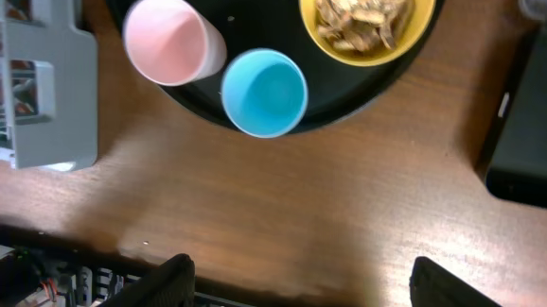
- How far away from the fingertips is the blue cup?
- Estimated at 27.7 centimeters.
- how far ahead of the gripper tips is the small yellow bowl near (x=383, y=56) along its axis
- Roughly 23.5 centimeters.
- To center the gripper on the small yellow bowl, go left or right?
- It's right for the small yellow bowl.
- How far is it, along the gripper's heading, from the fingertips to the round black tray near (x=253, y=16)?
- That'd be 29.9 centimeters.
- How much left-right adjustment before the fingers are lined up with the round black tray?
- Something like 5.4 centimeters to the left.
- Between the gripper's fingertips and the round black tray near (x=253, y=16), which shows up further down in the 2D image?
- The gripper's fingertips are further down in the 2D image.
